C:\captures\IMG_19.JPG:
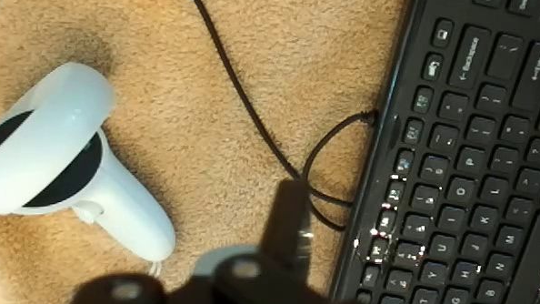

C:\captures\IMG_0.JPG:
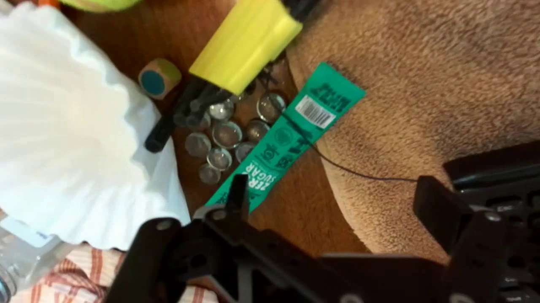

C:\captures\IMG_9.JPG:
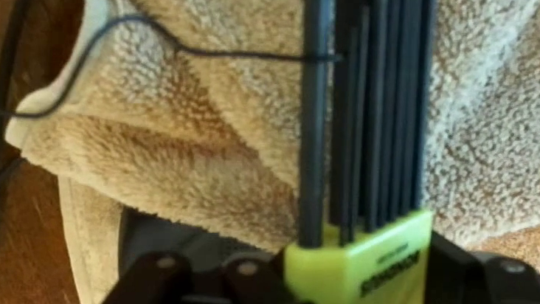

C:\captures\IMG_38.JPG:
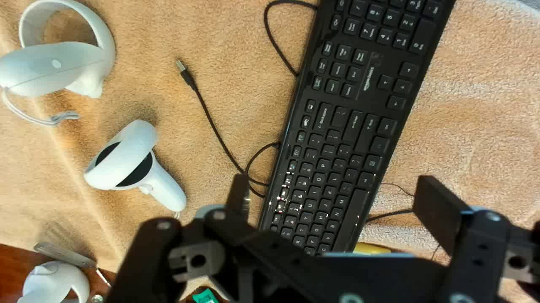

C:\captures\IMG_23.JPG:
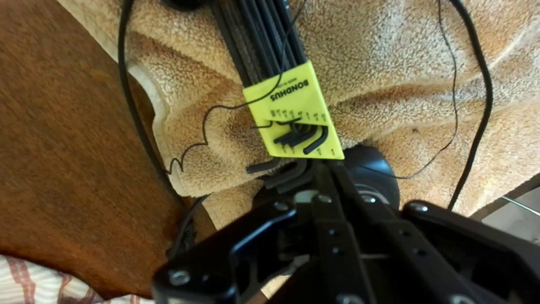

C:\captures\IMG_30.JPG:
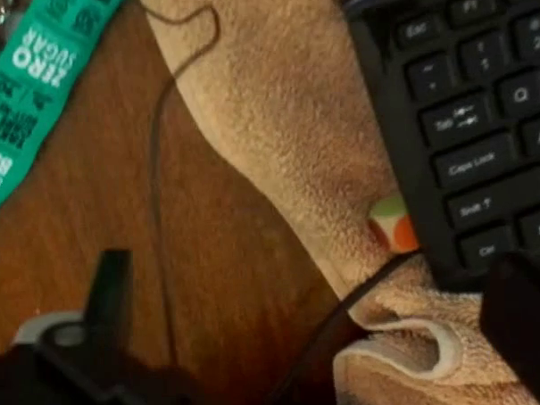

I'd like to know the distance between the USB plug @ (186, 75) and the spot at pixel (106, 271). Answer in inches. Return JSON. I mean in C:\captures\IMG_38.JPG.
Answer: {"answer_in": 14.0}
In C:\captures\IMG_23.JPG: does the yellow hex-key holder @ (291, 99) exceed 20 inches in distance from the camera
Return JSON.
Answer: {"answer": false}
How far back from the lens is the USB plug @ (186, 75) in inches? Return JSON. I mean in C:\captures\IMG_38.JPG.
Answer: {"answer_in": 14.1}
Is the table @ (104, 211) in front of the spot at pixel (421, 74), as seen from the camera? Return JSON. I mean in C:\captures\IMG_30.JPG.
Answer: {"answer": false}
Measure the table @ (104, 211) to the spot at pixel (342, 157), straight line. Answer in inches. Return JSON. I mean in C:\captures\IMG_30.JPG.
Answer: {"answer_in": 4.3}
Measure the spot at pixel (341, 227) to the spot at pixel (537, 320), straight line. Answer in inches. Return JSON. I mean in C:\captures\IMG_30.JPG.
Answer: {"answer_in": 5.6}
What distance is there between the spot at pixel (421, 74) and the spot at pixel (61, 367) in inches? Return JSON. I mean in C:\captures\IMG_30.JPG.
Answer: {"answer_in": 7.1}
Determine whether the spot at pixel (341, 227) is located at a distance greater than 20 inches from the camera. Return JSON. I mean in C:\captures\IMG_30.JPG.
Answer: {"answer": false}
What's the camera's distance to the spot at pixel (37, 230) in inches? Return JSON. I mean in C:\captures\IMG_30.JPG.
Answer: {"answer_in": 11.6}
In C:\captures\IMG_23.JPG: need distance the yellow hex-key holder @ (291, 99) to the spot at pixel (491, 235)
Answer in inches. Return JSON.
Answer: {"answer_in": 4.8}
